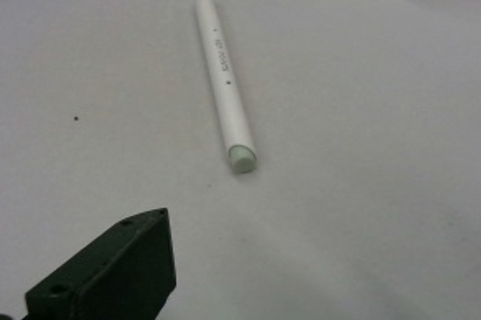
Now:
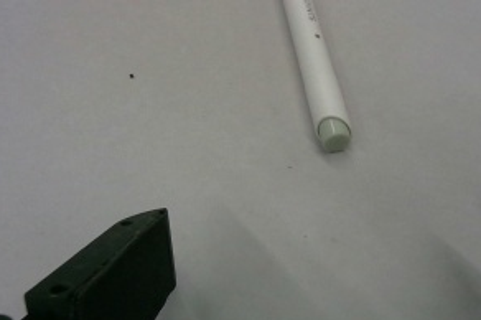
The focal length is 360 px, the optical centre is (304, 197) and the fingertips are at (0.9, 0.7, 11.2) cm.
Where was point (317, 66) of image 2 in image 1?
[229, 106]
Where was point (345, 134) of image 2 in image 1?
[249, 158]
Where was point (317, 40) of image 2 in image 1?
[228, 86]
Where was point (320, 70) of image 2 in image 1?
[231, 108]
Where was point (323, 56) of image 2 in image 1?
[233, 98]
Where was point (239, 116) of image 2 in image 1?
[168, 147]
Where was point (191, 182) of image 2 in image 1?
[127, 201]
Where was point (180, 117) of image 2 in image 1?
[117, 151]
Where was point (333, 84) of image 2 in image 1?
[241, 120]
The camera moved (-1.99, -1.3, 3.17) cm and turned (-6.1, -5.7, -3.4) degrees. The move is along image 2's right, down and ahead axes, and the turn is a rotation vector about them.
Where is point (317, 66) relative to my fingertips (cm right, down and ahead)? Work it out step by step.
Same point in image 1: (229, 106)
Lens distortion: small
Corrected for the turn = (229, 106) rotated by (6.1, 5.7, 3.4) degrees = (271, 62)
Disparity in x = 271 - 317 = -46 px
Pixels from centre = 271 - 304 = -33 px
Depth = (focal length · move right - pixels from centre · move ahead) / disparity = (360 · (-1.99) - (-33) · 3.17) / (-46) = (-716.4 - (-104.61)) / (-46) = -611.79 / (-46) = 13.3 cm
Right of the camera = (x - centre x) · depth / focal length = (317 - 304) · 13.3 / 360 = 0.5 cm
Down from the camera = (y - centre y) · depth / focal length = (66 - 197) · 13.3 / 360 = -4.8 cm
Offset = (right, down, depth) - fingertips = (0.5, -4.8, 13.3) - (0.9, 0.7, 11.2) = (-0.4, -5.5, 2.1) cm
Between the fingers? no
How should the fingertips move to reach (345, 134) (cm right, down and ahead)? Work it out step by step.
Same point in image 1: (249, 158)
Lens distortion: small
Corrected for the turn = (249, 158) rotated by (6.1, 5.7, 3.4) degrees = (288, 117)
Disparity in x = 288 - 345 = -57 px
Pixels from centre = 288 - 304 = -16 px
Depth = (focal length · move right - pixels from centre · move ahead) / disparity = (360 · (-1.99) - (-16) · 3.17) / (-57) = (-716.4 - (-50.72)) / (-57) = -665.68 / (-57) = 11.7 cm
Right of the camera = (x - centre x) · depth / focal length = (345 - 304) · 11.7 / 360 = 1.3 cm
Down from the camera = (y - centre y) · depth / focal length = (134 - 197) · 11.7 / 360 = -2.0 cm
Offset = (right, down, depth) - fingertips = (1.3, -2.0, 11.7) - (0.9, 0.7, 11.2) = (0.4, -2.7, 0.5) cm
Between the fingers? no
